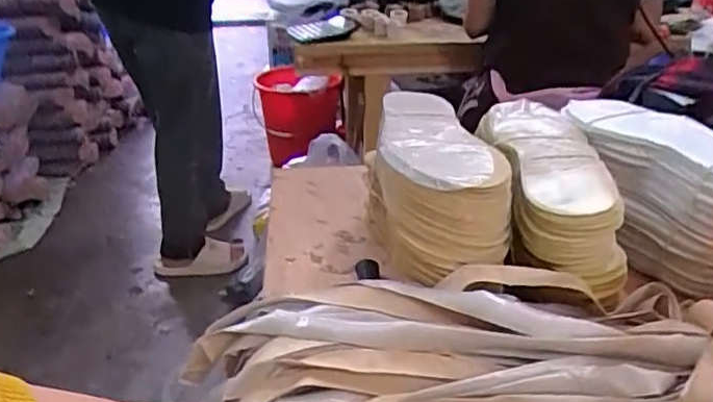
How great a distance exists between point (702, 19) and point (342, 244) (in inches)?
64.54

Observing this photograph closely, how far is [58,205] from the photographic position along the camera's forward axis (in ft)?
7.234

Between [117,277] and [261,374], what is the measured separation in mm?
1506

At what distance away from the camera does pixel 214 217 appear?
2.111m

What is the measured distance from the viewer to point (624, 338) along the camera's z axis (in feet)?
1.551

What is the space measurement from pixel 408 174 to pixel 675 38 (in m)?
1.616

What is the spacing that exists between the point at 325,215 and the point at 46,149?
1.934 m

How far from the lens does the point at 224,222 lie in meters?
2.140

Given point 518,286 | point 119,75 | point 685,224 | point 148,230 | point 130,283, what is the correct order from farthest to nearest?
1. point 119,75
2. point 148,230
3. point 130,283
4. point 685,224
5. point 518,286

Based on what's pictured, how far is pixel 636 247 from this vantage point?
2.086 feet

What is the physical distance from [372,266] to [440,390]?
210 millimetres

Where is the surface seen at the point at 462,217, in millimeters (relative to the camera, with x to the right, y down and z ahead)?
(91, 14, 528)

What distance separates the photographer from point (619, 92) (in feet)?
2.598

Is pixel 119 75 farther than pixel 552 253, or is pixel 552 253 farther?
pixel 119 75

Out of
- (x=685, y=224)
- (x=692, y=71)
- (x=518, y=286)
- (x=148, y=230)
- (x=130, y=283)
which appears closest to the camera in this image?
(x=518, y=286)

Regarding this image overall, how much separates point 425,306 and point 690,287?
303mm

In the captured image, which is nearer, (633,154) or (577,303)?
(577,303)

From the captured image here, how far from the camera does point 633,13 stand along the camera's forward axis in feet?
4.013

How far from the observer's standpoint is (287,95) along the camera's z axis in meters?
2.342

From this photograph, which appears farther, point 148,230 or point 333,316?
point 148,230

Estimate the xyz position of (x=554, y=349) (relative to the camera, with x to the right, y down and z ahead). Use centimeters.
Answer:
(15.0, 11.3, 46.9)

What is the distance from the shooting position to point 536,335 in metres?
0.467

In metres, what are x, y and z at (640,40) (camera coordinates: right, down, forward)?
(0.621, -0.352, 1.347)
